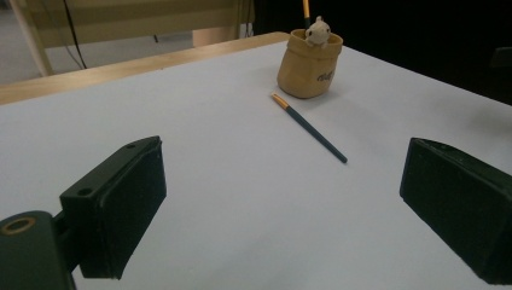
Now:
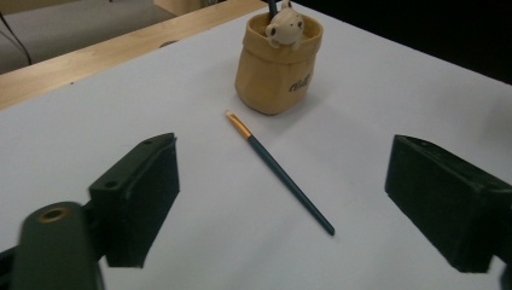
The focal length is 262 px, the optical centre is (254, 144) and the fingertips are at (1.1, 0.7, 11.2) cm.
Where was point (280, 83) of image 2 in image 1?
[311, 73]
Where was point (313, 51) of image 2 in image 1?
[335, 53]
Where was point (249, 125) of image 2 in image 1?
[287, 101]
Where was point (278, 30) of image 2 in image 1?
[313, 33]
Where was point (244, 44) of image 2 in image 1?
[288, 46]
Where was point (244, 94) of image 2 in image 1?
[284, 83]
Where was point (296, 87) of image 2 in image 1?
[322, 78]
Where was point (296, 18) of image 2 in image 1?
[325, 27]
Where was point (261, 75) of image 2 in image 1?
[298, 67]
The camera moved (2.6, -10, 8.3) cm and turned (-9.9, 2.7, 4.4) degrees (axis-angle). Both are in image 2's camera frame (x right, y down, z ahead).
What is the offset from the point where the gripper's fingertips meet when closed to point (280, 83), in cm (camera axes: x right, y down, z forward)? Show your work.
Same point in image 1: (311, 73)
Lens distortion: small
With the camera's turn undone = (311, 73) rotated by (9.9, -2.7, -4.4) degrees = (294, 18)
Disparity in y = 18 - 83 = -65 px
Pixels from centre = 18 - 144 = -126 px
Depth = (focal length * move down - pixels from centre * move ahead) / disparity = (262 * (-10) - (-126) * 8.3) / (-65) = (-2620 - (-1045.8)) / (-65) = -1574.2 / (-65) = 24.2 cm
Right of the camera = (x - centre x) * depth / focal length = (280 - 254) * 24.2 / 262 = 2.4 cm
Down from the camera = (y - centre y) * depth / focal length = (83 - 144) * 24.2 / 262 = -5.6 cm
From the fingertips = (right, down, depth) - fingertips = (2.4, -5.6, 24.2) - (1.1, 0.7, 11.2) = (1.3, -6.3, 13.0) cm
Between the fingers? no
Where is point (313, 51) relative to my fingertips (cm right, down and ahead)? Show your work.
Same point in image 1: (335, 53)
Lens distortion: small
With the camera's turn undone = (335, 53) rotated by (9.9, -2.7, -4.4) degrees = (318, -6)
Disparity in y = -6 - 51 = -57 px
Pixels from centre = -6 - 144 = -150 px
Depth = (focal length * move down - pixels from centre * move ahead) / disparity = (262 * (-10) - (-150) * 8.3) / (-57) = (-2620 - (-1245)) / (-57) = -1375 / (-57) = 24.1 cm
Right of the camera = (x - centre x) * depth / focal length = (313 - 254) * 24.1 / 262 = 5.4 cm
Down from the camera = (y - centre y) * depth / focal length = (51 - 144) * 24.1 / 262 = -8.6 cm
From the fingertips = (right, down, depth) - fingertips = (5.4, -8.6, 24.1) - (1.1, 0.7, 11.2) = (4.3, -9.3, 12.9) cm
Between the fingers? no
